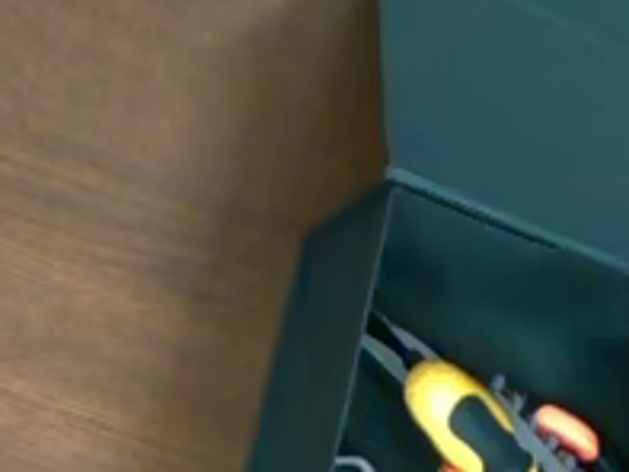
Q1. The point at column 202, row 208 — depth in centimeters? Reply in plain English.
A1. Looks like 44.5 cm.

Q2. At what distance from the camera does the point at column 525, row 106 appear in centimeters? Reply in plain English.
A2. Roughly 47.2 cm from the viewpoint.

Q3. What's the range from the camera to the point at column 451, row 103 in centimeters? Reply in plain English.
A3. The camera is 44.3 cm from the point at column 451, row 103.

